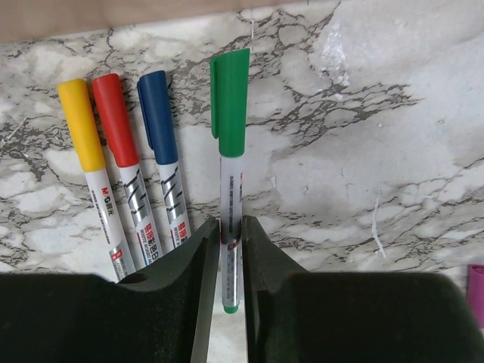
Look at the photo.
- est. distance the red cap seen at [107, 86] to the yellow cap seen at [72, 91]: 16 mm
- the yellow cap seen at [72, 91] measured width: 12 mm
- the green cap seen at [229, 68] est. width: 14 mm
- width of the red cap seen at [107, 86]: 12 mm
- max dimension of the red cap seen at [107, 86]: 41 mm
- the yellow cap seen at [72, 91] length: 41 mm
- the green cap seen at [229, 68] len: 38 mm
